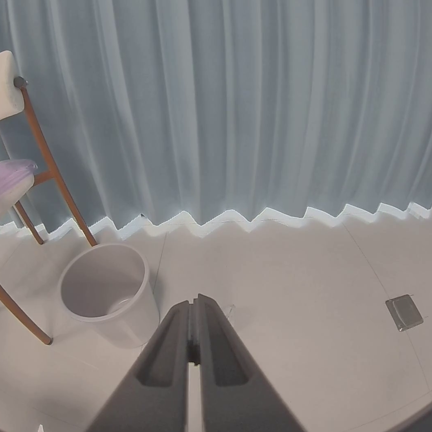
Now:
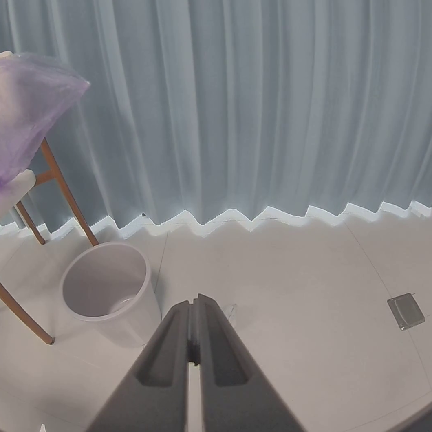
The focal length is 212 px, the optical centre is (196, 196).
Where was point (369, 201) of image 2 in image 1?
[367, 203]
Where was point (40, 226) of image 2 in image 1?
[38, 226]
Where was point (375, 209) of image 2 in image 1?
[373, 210]
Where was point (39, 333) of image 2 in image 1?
[37, 334]
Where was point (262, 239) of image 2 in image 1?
[260, 240]
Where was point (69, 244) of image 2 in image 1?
[67, 244]
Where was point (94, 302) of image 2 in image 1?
[92, 302]
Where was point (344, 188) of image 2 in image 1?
[342, 190]
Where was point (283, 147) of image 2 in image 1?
[281, 149]
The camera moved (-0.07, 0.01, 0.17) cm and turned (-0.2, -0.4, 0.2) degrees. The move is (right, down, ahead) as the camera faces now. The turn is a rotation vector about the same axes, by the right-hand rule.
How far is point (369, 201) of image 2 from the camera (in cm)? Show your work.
Same point in image 1: (367, 203)
Lens distortion: too large to triangulate
Estimated depth: about 83.1 cm
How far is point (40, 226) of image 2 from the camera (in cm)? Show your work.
Same point in image 1: (38, 226)
Lens distortion: too large to triangulate
Estimated depth: about 89.9 cm
